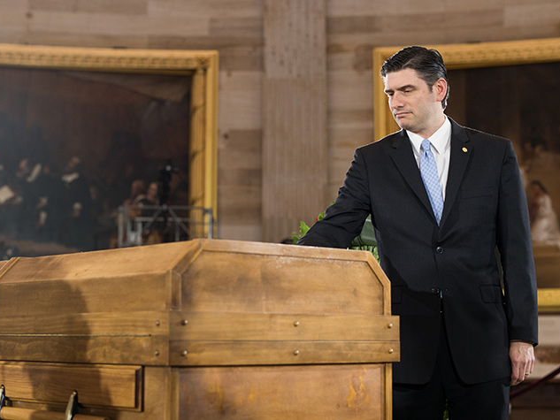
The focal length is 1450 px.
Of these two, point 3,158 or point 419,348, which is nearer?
point 419,348

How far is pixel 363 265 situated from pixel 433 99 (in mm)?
1517

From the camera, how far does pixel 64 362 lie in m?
3.92

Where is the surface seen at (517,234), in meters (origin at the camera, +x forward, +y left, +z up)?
(5.26, -0.86, -0.09)

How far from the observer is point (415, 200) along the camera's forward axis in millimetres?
5395

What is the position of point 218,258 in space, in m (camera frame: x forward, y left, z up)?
(3.63, 0.15, -0.12)

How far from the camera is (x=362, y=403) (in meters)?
4.10

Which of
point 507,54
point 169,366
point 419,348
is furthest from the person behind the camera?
point 507,54

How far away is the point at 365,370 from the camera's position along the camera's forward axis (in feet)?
13.8

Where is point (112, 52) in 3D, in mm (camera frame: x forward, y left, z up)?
(18452, 2121, 1998)

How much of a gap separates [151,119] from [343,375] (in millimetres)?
15074

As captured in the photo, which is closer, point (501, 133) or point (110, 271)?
point (110, 271)

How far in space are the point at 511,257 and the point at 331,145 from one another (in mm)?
13476

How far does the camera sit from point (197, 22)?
19109 mm

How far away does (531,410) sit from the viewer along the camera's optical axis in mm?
16563

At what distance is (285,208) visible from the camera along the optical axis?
1823 cm

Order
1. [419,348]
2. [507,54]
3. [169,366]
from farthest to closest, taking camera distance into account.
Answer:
[507,54] > [419,348] > [169,366]

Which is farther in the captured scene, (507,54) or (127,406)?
(507,54)

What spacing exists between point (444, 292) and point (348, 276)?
1.12 m

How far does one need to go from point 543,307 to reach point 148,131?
559cm

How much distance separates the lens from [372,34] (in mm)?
18844

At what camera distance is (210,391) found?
3498mm

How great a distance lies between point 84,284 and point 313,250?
638 millimetres
